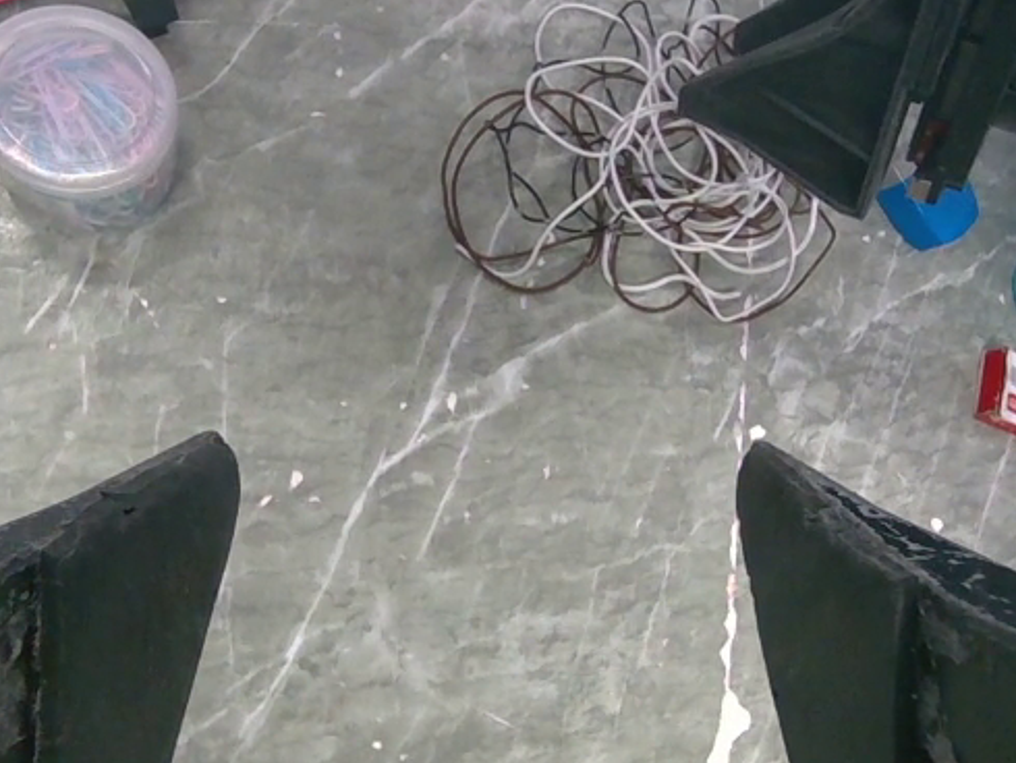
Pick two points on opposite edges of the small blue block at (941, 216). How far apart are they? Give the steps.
Actual size ≈ 4.6 cm
Edge pixels: (888, 216), (977, 216)
Size in pixels = 977 − 888 = 89 px
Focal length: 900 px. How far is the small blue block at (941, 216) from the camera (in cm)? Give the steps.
Depth = focal length × actual size ÷ size in pixels = 900 × 4.6 ÷ 89 = 46.5 cm
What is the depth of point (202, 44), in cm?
34.3
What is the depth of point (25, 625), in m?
0.086
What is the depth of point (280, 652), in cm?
32.1
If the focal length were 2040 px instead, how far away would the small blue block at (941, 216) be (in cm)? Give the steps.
Depth = focal length × actual size ÷ size in pixels = 2040 × 4.6 ÷ 89 = 105.4 cm
